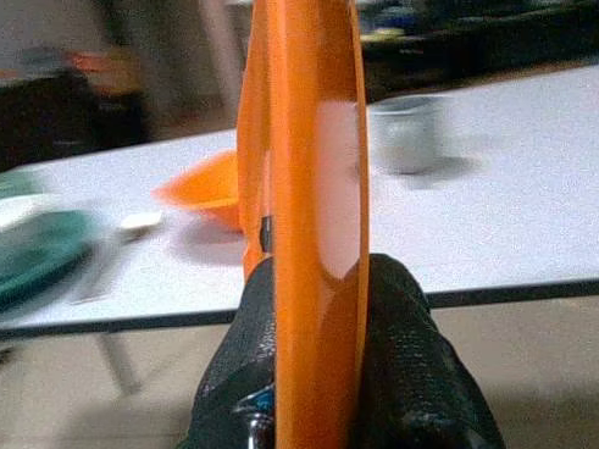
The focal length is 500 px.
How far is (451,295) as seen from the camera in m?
0.367

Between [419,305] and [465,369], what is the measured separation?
0.038 feet

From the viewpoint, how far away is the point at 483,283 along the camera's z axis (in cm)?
36.6

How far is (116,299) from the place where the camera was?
1.487 feet

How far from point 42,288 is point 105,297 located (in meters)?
0.088

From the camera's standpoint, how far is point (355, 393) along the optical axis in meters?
0.062

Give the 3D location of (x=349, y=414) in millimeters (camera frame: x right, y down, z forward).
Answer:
(6, 24, 61)

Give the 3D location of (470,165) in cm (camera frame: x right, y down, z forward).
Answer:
(19.7, -6.8, 57.6)

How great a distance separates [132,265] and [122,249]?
0.165 ft

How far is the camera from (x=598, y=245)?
1.246ft

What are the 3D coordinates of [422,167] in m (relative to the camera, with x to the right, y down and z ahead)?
(0.142, -0.065, 0.574)

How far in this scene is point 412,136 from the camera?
0.552 m

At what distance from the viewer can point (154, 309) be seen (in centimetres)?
42.2

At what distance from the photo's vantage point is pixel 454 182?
54.2cm

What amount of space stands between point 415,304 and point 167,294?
0.397m

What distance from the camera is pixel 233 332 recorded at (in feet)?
0.227

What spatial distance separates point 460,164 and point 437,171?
0.033m
